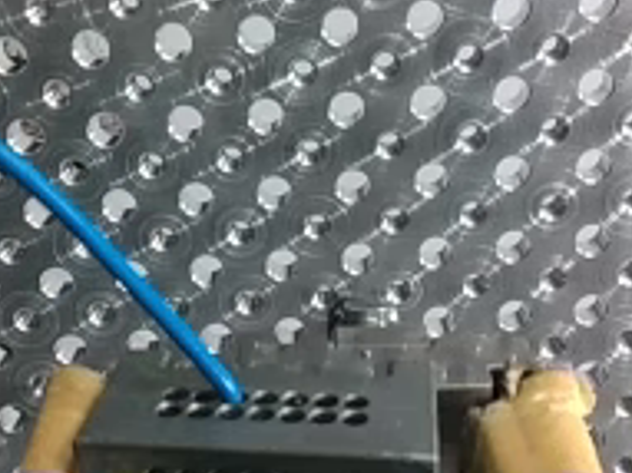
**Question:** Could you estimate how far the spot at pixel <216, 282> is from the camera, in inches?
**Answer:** approx. 10.3in

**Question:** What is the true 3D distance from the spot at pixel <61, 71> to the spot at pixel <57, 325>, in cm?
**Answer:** approx. 6.9cm

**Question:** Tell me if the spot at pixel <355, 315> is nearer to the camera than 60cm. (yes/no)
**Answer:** yes

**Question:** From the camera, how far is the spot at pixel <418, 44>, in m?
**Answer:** approx. 0.239m

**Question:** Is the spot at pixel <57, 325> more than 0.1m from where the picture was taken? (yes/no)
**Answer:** yes

